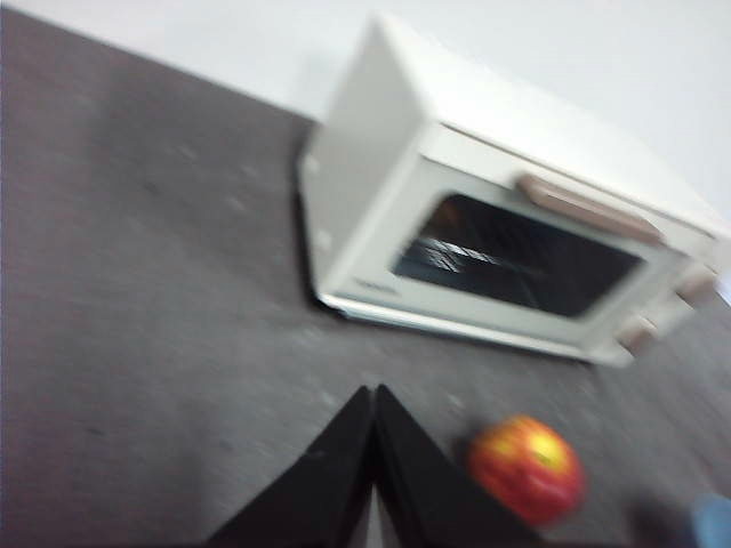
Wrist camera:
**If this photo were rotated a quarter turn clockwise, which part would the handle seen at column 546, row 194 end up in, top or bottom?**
bottom

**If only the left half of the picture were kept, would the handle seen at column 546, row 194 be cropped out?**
yes

